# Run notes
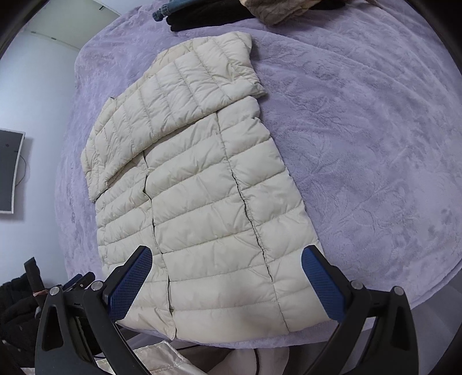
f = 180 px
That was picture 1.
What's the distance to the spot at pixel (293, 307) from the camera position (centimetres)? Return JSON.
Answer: {"value_cm": 13.4}
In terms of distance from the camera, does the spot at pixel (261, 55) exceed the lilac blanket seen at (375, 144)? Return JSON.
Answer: {"value": true}
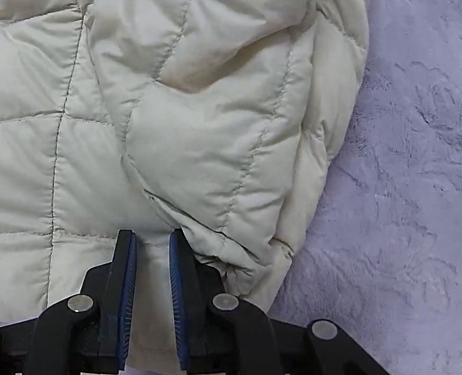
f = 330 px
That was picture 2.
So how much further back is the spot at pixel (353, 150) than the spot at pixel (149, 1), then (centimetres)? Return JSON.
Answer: {"value_cm": 4.8}
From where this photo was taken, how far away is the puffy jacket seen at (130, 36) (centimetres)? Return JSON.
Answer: {"value_cm": 8.9}
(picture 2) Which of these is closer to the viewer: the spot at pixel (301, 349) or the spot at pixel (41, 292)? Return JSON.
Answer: {"value": "spot at pixel (301, 349)"}
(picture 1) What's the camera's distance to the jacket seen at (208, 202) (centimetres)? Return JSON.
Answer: {"value_cm": 18.7}
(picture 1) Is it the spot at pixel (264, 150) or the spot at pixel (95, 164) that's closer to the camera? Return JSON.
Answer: {"value": "spot at pixel (264, 150)"}
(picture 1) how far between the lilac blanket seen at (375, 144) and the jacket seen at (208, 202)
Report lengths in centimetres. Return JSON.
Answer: {"value_cm": 19.7}
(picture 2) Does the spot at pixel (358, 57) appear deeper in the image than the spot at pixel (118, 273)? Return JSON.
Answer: {"value": true}
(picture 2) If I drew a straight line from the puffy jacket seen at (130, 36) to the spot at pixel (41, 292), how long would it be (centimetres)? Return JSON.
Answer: {"value_cm": 10.6}
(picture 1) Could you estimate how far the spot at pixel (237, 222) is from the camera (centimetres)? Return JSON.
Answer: {"value_cm": 17.1}
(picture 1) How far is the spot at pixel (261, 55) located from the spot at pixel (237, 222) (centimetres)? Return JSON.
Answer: {"value_cm": 24.8}
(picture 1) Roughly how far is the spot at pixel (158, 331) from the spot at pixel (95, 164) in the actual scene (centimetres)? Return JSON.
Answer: {"value_cm": 36.9}
